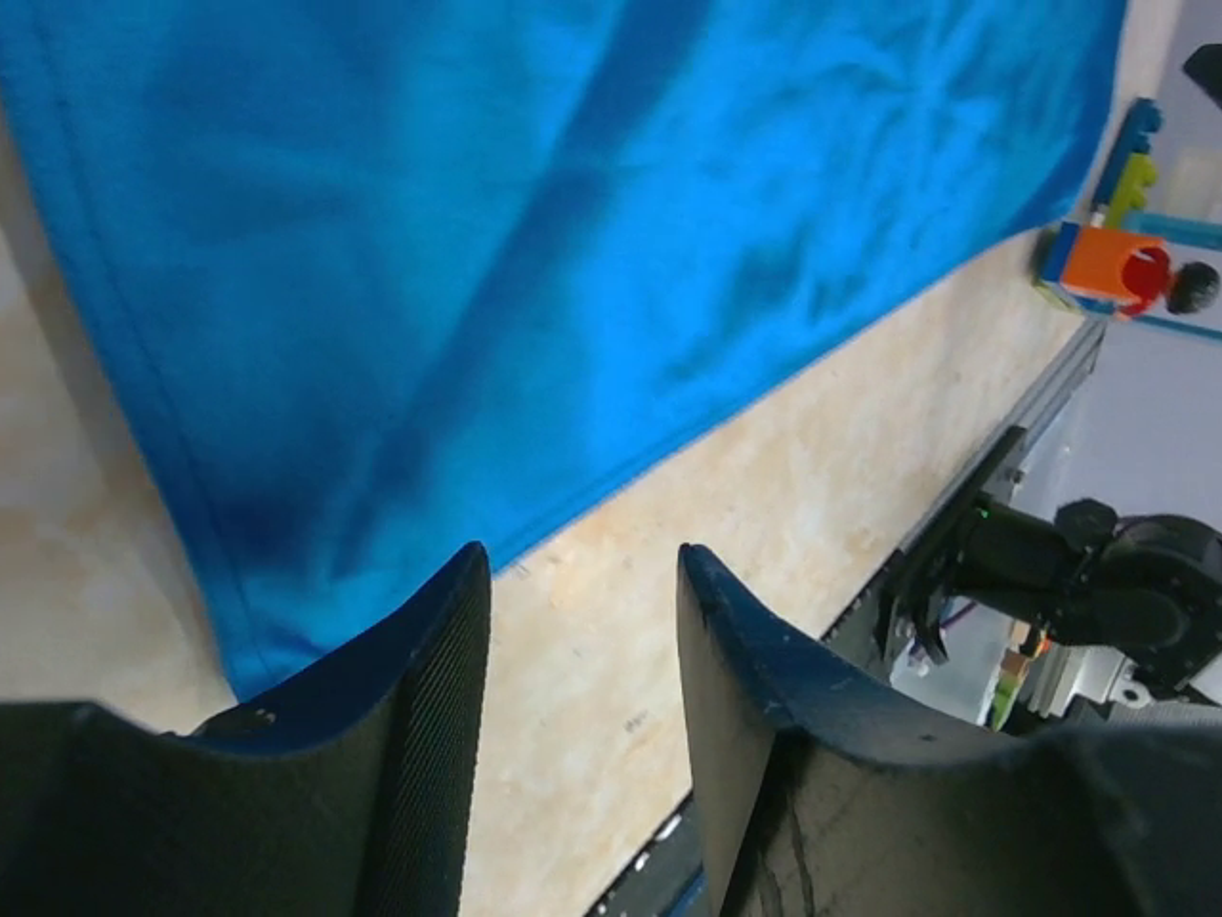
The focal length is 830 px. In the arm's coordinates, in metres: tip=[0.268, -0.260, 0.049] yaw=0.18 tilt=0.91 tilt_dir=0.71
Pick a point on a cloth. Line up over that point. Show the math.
Cloth: pixel (466, 234)
Where the gripper would land: (449, 497)
Offset right in the image ≈ 0.007 m
Offset up in the image ≈ 0.053 m
Image right, in the arm's axes = (cos(yaw), sin(yaw)) = (cos(0.18), sin(0.18)) = (0.984, 0.179)
Image up, in the arm's axes = (-sin(yaw), cos(yaw)) = (-0.179, 0.984)
Move = offset right × image right + offset up × image up = 0.007 × (0.984, 0.179) + 0.053 × (-0.179, 0.984) = (-0.003, 0.053) m
Goal = tip + move = (0.268, -0.260) + (-0.003, 0.053) = (0.265, -0.207) m
Distance to move = √((-0.003)² + 0.053²) = 0.053 m
Lined up before moving (within 0.02 m)? 0.053 ≥ 0.02, so no
